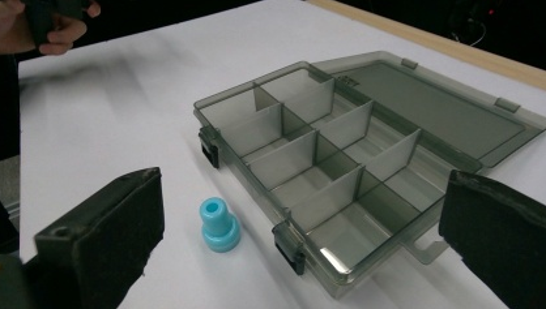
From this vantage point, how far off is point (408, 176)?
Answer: 23.6 cm
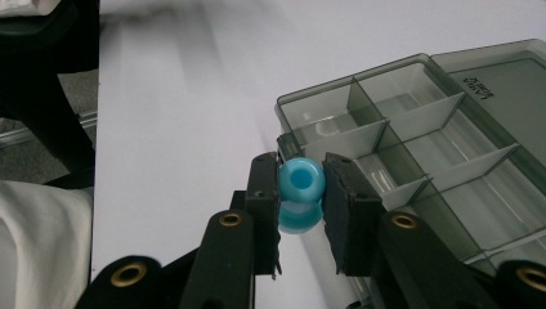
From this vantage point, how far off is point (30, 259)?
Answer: 24.3 cm
